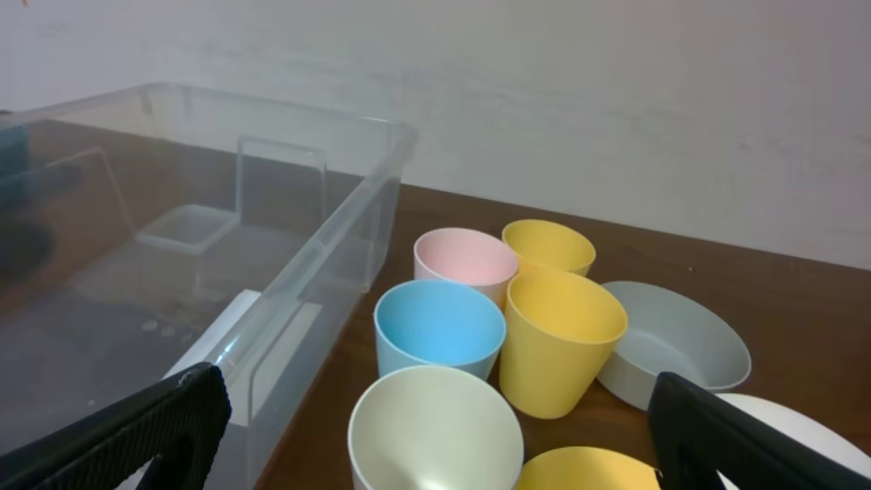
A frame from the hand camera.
Q: Should you shift left or right to be lined up with the yellow cup at <564, 312>?
A: right
Q: how far from the container at <198, 222> are the gripper tips right now
Round it.
A: about 45 centimetres
Q: For a student exercise: find the displacement, in the gripper frame, from the fingertips to the yellow bowl at <573, 468>. Round it.
A: right by 7 centimetres; down by 13 centimetres; forward by 9 centimetres
Q: how much further does the gripper need to advance to be level with the light blue cup at <440, 321>
Round it.
A: about 18 centimetres
Q: how far forward must the claw go to be level with the yellow cup at <564, 312>
Round it.
A: about 20 centimetres
